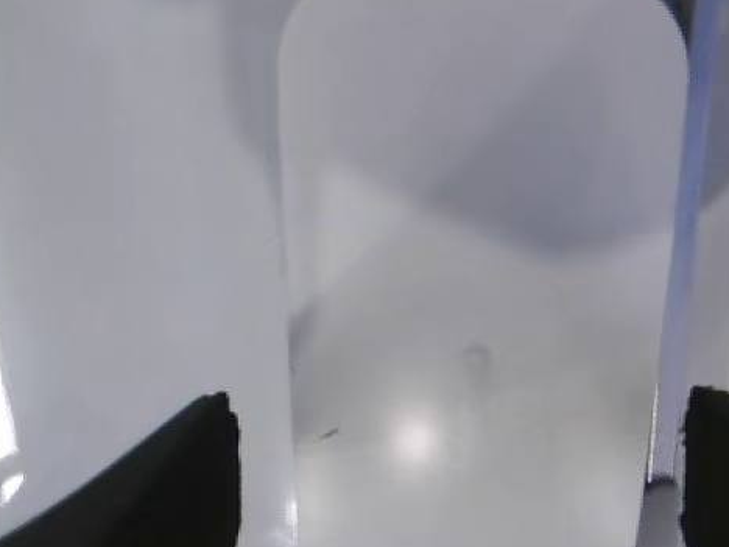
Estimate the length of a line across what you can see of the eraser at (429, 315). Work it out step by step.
Real size ≈ 5.8 cm
Opposite edges: (292, 313), (661, 320)
Apparent size = sqrt((661 - 292)^2 + (320 - 313)^2) = 369 px
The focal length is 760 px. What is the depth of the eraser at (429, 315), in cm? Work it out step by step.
Distance from the camera = focal length * real size / apparent size = 760 * 5.8 / 369 = 11.9 cm
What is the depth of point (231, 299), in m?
0.160
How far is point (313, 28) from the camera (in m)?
0.111
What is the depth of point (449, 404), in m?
0.124
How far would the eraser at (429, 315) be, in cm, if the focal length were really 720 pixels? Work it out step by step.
Distance from the camera = focal length * real size / apparent size = 720 * 5.8 / 369 = 11.3 cm
